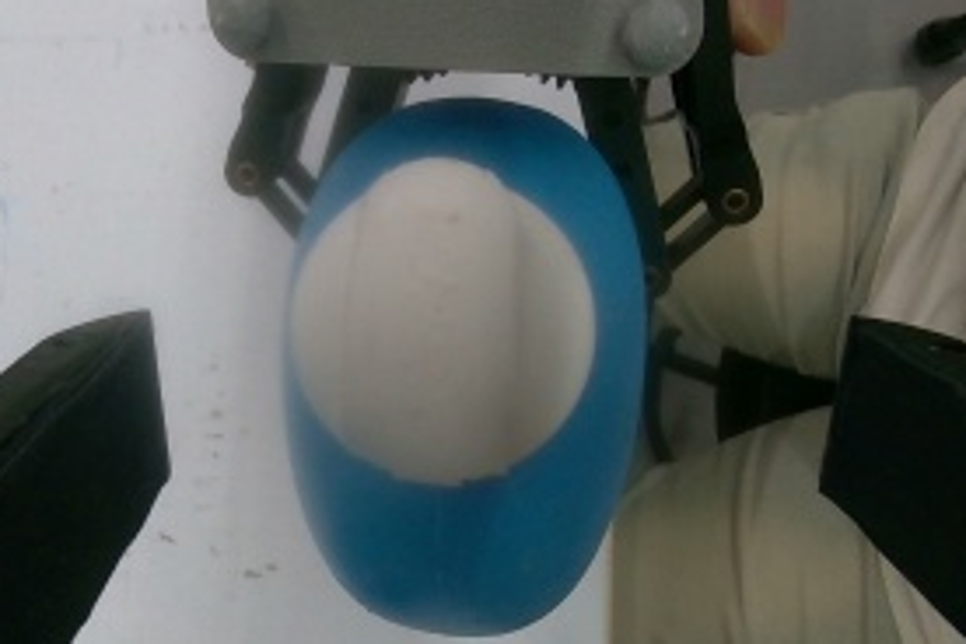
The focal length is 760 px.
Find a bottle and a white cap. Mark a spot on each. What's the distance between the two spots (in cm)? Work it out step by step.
Bottle: at (463, 565), depth ≈ 9.8 cm
White cap: at (446, 337), depth ≈ 8.0 cm
Difference in the image plane ≈ 3.0 cm
Depth difference = 9.8 − 8.0 = 1.8 cm
Distance = √(difference in the image plane² + depth difference²) = √(3.0² + 1.8²) = 3.5 cm
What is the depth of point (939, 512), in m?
0.08
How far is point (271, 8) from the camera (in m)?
0.10
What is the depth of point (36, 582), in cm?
7.0
